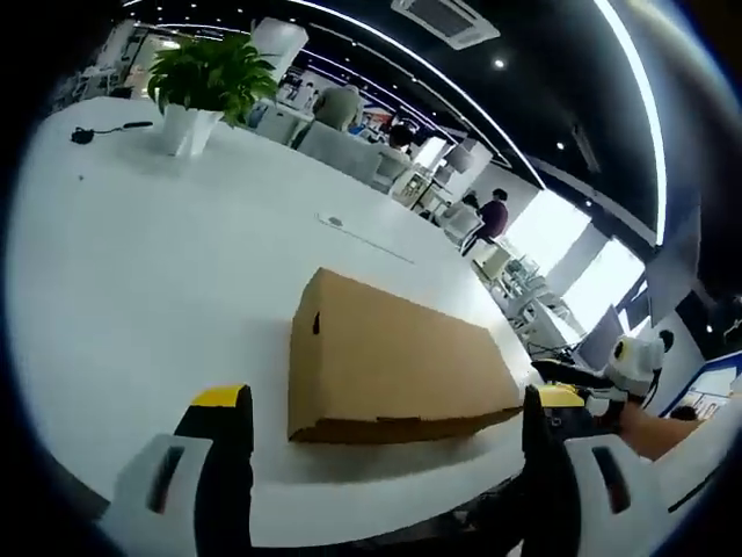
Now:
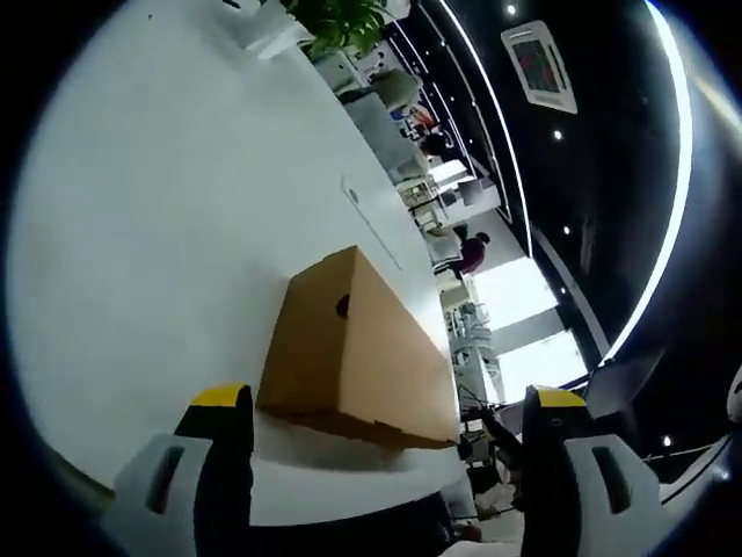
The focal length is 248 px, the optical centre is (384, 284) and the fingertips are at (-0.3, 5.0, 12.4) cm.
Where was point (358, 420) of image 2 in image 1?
[361, 422]
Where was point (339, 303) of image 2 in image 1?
[314, 323]
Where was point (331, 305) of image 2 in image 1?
[311, 327]
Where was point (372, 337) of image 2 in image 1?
[361, 340]
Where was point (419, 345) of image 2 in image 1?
[435, 328]
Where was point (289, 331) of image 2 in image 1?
[294, 363]
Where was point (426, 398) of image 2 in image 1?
[458, 376]
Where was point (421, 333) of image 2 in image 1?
[436, 316]
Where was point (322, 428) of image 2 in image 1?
[351, 441]
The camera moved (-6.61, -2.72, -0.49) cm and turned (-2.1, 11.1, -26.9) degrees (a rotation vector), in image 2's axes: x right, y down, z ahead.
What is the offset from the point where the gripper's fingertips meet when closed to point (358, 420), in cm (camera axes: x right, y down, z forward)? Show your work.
Same point in image 1: (361, 422)
Lens distortion: too large to triangulate
Depth ≈ 14.7 cm
Right of the camera ≈ -1.7 cm
Down from the camera ≈ 9.1 cm
Offset = (right, down, depth) − fingertips = (-1.7, 9.1, 14.7) − (-0.3, 5.0, 12.4) = (-1.4, 4.1, 2.3) cm
Between the fingers? no
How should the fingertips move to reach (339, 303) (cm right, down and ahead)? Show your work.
Same point in image 1: (314, 323)
Lens distortion: small
Without the rotation = (314, 323) rotated by (2.1, -11.1, 26.9) degrees = (251, 266)
Disparity in x = 251 − 339 = -88 px
Pixels from centre = 251 − 384 = -133 px
Depth = (focal length × move right − pixels from centre × move ahead) / disparity = (248 × (-6.61) − (-133) × (-0.49)) / (-88) = (-1639.28 − 65.17) / (-88) = -1704.45 / (-88) = 19.4 cm
Right of the camera = (x − centre x) × depth / focal length = (339 − 384) × 19.4 / 248 = -3.5 cm
Down from the camera = (y − centre y) × depth / focal length = (303 − 284) × 19.4 / 248 = 1.5 cm
Offset = (right, down, depth) − fingertips = (-3.5, 1.5, 19.4) − (-0.3, 5.0, 12.4) = (-3.2, -3.5, 7.0) cm
Between the fingers? no
